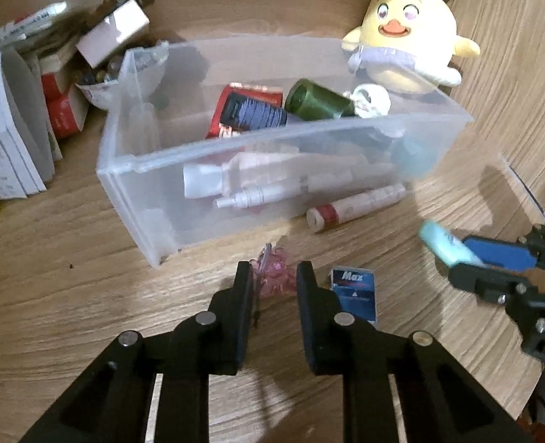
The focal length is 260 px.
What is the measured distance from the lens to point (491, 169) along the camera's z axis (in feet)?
0.800

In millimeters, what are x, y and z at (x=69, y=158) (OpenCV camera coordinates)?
(-197, -57, 186)

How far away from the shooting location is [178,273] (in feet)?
0.461

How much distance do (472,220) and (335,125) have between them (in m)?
0.180

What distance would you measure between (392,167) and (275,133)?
0.352ft

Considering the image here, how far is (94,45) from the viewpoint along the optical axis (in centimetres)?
15.4

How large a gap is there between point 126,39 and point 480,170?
41.8 centimetres

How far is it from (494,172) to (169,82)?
39.5cm

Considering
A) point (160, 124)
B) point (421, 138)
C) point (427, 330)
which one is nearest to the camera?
point (427, 330)

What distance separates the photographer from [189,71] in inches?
7.68

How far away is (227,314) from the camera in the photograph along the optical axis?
0.279 ft

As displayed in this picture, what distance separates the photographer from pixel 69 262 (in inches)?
5.17

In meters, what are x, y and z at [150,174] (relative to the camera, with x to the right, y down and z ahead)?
(-0.046, -0.017, 0.089)

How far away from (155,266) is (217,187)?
0.214 feet

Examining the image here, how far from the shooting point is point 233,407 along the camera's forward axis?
0.101 meters

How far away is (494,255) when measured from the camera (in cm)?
12.2

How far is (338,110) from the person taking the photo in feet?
0.623

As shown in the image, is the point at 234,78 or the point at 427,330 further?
the point at 234,78

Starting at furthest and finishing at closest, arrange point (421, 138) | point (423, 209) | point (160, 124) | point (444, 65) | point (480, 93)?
point (480, 93), point (444, 65), point (160, 124), point (423, 209), point (421, 138)

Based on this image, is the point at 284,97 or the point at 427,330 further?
the point at 284,97

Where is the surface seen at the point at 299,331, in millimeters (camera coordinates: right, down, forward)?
(14, 59, 128)

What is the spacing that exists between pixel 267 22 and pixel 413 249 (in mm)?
333

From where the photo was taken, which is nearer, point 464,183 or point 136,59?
point 136,59
